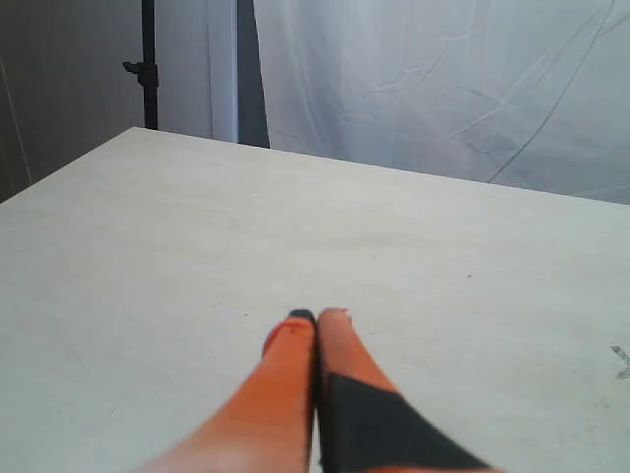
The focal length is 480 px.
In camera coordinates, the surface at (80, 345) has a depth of 36 centimetres.
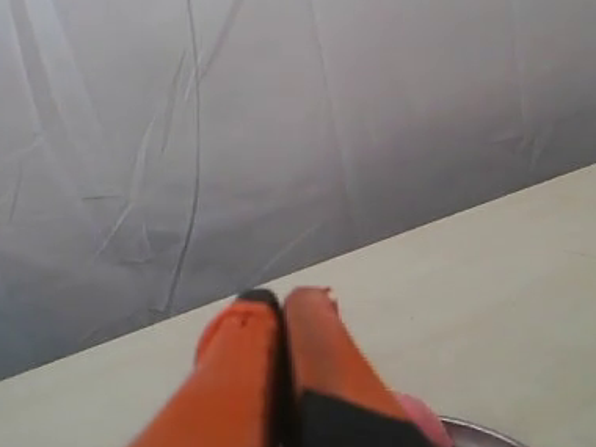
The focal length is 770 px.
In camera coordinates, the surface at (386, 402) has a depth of 9 centimetres.
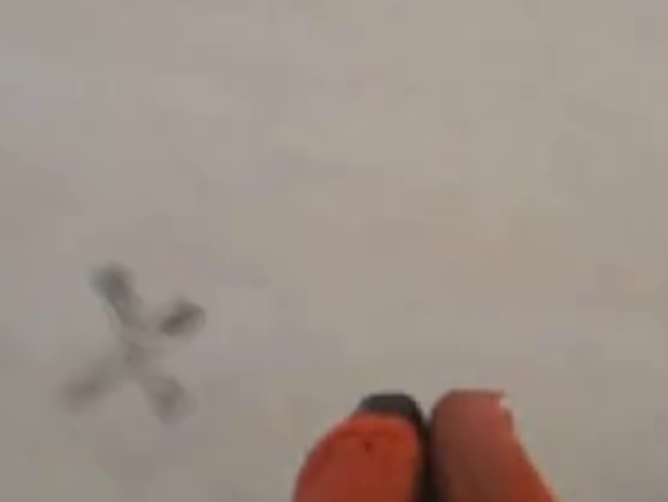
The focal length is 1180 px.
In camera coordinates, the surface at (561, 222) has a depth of 39 centimetres.
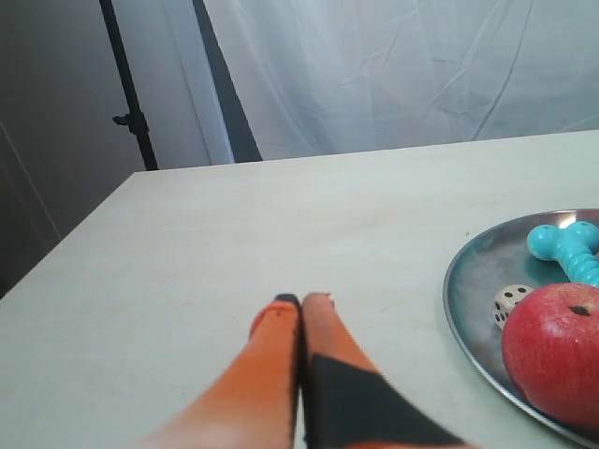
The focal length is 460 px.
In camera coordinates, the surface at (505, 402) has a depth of 30 centimetres.
